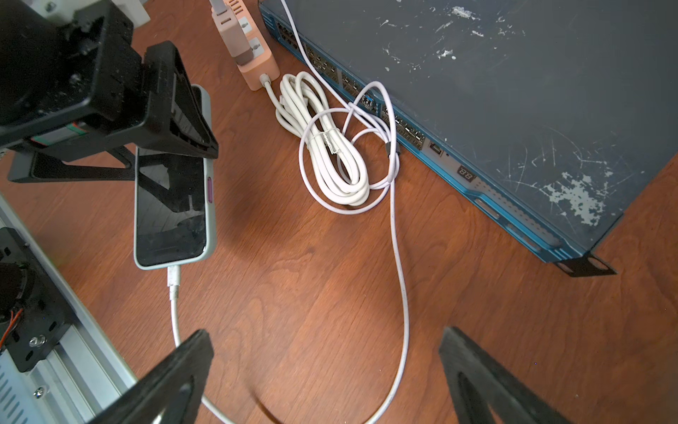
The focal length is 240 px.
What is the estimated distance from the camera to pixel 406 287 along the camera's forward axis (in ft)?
0.755

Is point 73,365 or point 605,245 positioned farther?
point 73,365

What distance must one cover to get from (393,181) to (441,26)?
172mm

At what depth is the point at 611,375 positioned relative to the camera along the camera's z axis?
186 millimetres

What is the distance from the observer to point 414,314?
0.728ft

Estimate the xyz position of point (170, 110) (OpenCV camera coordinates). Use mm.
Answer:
(-95, -55, 140)

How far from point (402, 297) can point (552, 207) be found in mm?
140

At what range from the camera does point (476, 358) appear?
8.3 cm

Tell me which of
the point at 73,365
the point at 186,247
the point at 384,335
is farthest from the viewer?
the point at 73,365

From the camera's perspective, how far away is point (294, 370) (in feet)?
0.739

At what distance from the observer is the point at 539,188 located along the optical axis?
0.636 feet

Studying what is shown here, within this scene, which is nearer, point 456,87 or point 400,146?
point 456,87

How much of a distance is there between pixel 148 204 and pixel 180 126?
0.280 feet

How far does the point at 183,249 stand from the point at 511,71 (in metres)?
0.336

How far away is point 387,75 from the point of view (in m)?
0.256

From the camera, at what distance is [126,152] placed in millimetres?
214

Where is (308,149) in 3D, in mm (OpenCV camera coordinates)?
(-26, -63, 268)

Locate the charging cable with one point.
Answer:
[402,278]
